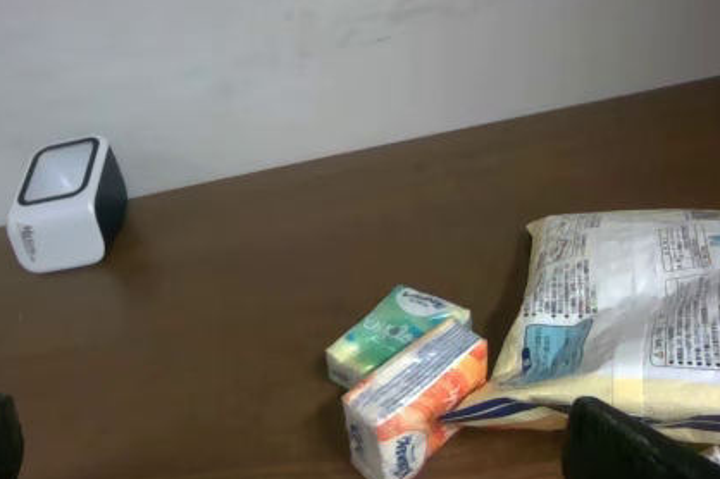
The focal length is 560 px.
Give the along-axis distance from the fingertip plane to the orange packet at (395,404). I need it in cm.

11.6 cm

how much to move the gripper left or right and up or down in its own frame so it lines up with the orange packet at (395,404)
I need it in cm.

4.5 cm to the right and 10.3 cm down

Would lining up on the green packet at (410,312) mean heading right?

Yes

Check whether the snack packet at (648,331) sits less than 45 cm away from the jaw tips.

Yes

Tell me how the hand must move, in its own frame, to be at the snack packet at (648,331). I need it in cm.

14.6 cm to the right, 6.5 cm down and 11.6 cm forward

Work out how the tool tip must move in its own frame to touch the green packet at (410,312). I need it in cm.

7.0 cm to the right, 11.6 cm down and 20.5 cm forward

